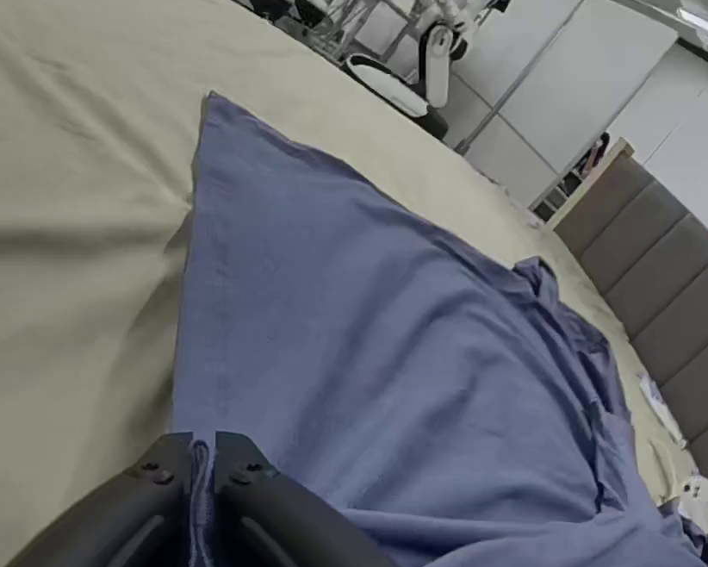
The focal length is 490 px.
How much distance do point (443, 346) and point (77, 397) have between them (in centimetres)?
26.1

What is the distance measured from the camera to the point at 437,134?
2.847m

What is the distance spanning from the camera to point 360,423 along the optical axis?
0.239 metres

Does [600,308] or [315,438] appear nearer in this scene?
[315,438]

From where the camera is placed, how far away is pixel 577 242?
1425mm

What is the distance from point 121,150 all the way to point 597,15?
12.503ft

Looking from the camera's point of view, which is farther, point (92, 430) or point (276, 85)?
point (276, 85)

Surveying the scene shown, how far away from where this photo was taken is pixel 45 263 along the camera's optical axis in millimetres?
176

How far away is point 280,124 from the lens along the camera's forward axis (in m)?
0.495

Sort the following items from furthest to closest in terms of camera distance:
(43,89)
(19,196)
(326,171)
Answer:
(326,171)
(43,89)
(19,196)

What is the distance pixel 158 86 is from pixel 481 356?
352mm

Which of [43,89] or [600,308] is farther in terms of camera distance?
[600,308]

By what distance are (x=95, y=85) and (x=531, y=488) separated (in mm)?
417

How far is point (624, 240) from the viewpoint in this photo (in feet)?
4.240

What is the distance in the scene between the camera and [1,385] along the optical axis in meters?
0.131

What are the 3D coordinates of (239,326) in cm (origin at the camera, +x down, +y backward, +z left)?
(2.1, -22.6, 5.3)

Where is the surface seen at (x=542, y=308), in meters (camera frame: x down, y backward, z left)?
(0.035, -0.606, -0.241)

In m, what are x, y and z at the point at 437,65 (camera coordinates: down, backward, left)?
(-1.246, -2.716, -0.547)

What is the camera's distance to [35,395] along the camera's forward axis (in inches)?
5.48

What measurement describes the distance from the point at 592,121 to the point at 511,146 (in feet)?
2.262

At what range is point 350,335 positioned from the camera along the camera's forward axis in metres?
0.284

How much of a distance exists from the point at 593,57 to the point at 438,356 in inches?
135.23

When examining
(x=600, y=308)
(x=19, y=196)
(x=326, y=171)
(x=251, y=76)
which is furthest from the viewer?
(x=600, y=308)
